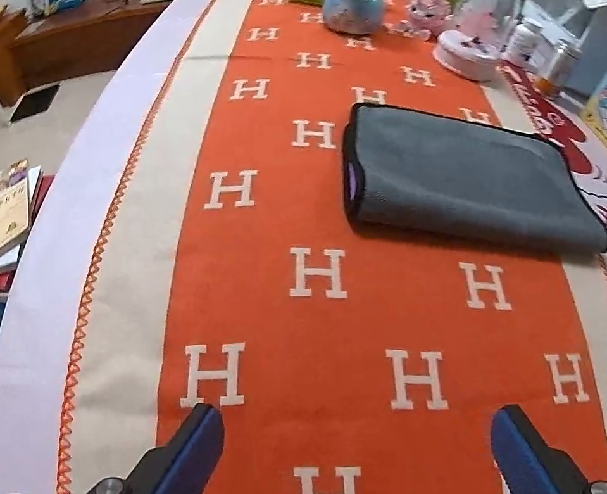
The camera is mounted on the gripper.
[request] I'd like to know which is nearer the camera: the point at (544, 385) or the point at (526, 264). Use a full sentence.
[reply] The point at (544, 385) and the point at (526, 264) differ in depth, and the closer of them is the point at (544, 385).
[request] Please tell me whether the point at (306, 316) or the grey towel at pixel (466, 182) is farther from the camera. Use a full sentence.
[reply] Depth comparison of the point at (306, 316) and the grey towel at pixel (466, 182): the farther is the grey towel at pixel (466, 182).
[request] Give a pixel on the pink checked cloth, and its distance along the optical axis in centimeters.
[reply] I don't see any pink checked cloth in this image.
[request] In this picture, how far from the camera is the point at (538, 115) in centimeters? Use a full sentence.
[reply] The point at (538, 115) sits 52.0 centimeters from the camera.
